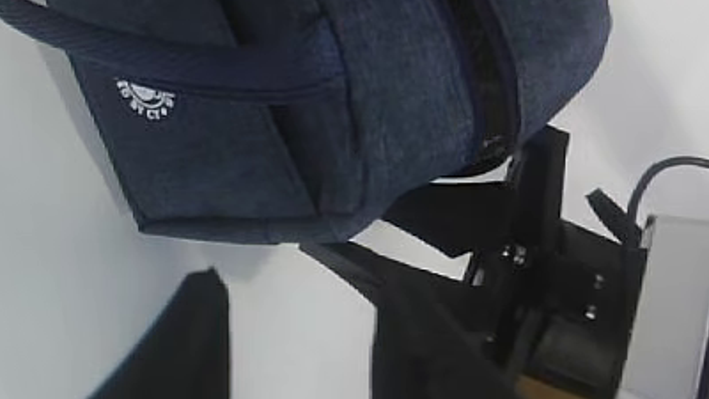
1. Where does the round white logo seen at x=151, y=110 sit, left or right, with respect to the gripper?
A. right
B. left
B
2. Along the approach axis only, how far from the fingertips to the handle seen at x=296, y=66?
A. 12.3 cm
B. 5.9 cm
A
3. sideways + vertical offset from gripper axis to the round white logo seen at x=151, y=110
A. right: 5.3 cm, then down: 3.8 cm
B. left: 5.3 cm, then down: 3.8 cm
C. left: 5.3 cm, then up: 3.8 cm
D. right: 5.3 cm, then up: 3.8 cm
B
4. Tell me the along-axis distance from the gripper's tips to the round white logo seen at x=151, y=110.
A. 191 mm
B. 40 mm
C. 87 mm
A
